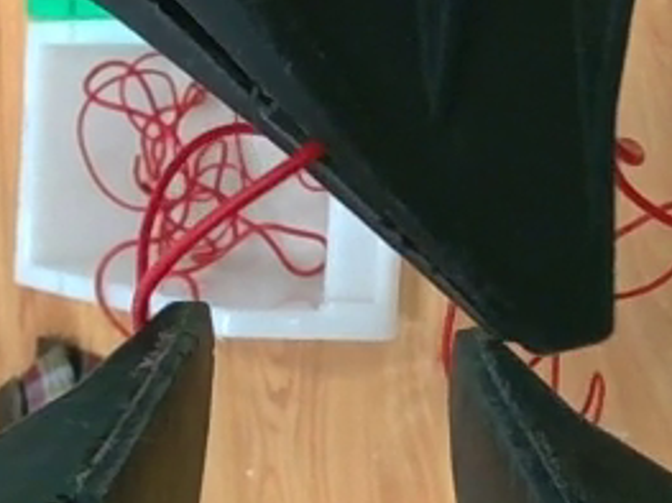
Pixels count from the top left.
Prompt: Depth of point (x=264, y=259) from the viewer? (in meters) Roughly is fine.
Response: Its depth is about 0.47 m.

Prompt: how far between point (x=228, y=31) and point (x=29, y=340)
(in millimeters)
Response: Best guess: 562 mm.

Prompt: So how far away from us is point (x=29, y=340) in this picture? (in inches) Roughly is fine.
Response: I'd say 25 in.

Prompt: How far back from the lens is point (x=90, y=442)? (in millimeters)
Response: It's roughly 98 mm from the lens.

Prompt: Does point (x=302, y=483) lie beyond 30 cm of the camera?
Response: yes

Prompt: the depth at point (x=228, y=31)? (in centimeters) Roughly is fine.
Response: Around 11 cm.

